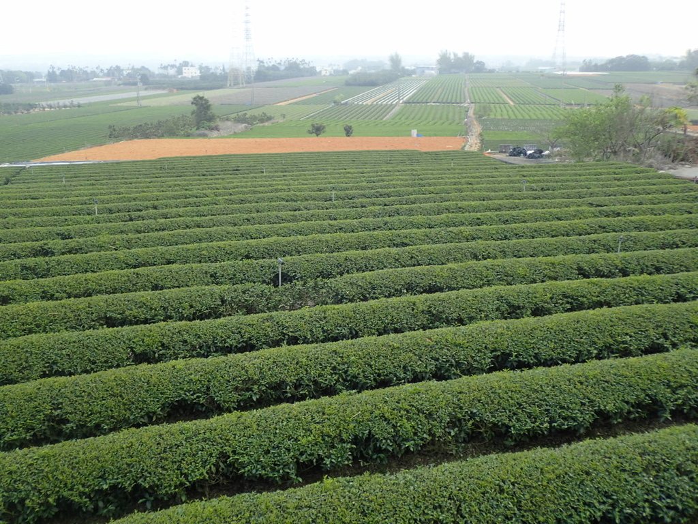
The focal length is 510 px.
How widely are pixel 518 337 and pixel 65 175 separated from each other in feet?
121

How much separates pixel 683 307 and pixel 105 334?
14.2 m

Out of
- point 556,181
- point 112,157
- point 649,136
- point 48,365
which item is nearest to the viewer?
point 48,365

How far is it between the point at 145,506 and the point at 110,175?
33672 mm

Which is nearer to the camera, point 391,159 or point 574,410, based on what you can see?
point 574,410

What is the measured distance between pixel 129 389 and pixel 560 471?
7.97m

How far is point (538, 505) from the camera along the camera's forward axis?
7.27 meters

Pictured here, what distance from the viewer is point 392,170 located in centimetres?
3628

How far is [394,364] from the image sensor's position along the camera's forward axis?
428 inches

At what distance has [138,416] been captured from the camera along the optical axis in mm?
9750

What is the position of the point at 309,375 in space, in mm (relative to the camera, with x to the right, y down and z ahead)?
(-831, 2366, 10547)

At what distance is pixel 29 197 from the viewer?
2862 centimetres

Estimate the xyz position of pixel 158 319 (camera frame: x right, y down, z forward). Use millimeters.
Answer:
(-5085, 1537, 13500)

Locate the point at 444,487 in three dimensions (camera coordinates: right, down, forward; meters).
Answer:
(1.41, 3.34, 7.50)

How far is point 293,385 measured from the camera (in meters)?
10.5

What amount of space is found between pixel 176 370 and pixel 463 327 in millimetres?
6503

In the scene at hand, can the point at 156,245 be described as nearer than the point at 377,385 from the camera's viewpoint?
No

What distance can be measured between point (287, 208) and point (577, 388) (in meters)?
16.9

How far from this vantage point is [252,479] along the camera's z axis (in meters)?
8.64

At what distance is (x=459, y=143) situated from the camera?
57.8m

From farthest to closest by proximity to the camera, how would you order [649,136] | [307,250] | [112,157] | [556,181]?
1. [112,157]
2. [649,136]
3. [556,181]
4. [307,250]

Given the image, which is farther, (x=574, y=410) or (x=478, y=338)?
(x=478, y=338)

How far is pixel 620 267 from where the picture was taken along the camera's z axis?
1605 cm
